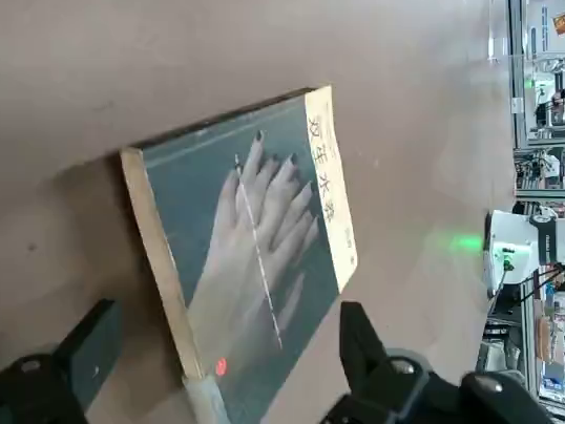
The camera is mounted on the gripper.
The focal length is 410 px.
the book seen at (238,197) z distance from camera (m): 0.22
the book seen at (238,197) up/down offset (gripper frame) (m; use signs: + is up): 0.03
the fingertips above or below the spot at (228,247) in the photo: below
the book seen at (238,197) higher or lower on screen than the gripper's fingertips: higher
